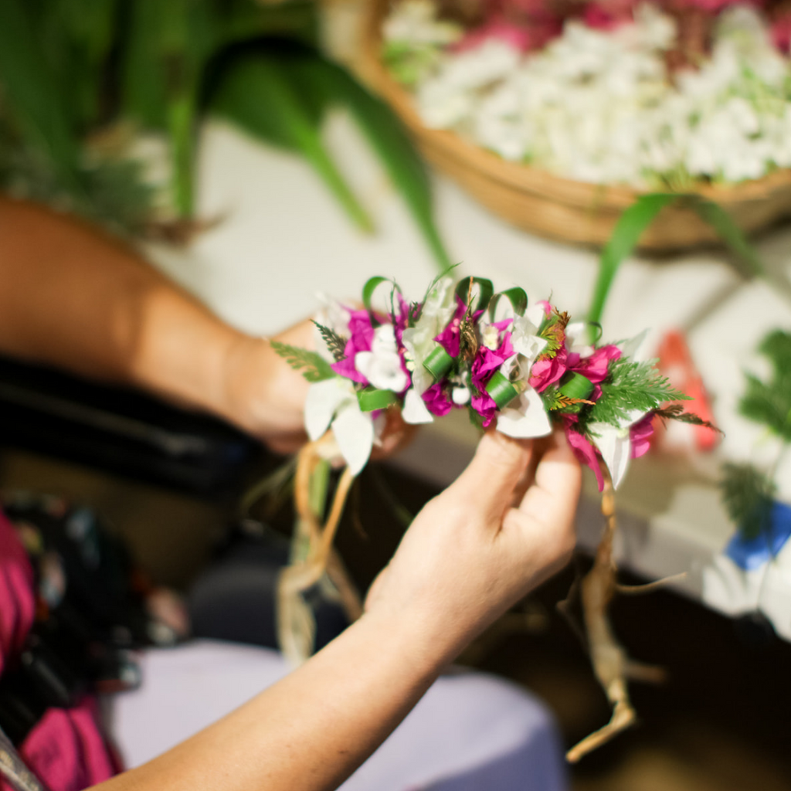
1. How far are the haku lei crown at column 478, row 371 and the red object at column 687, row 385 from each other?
Approx. 196 mm
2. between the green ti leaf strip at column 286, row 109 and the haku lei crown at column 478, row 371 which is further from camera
The green ti leaf strip
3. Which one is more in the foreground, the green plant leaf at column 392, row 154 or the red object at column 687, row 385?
The red object
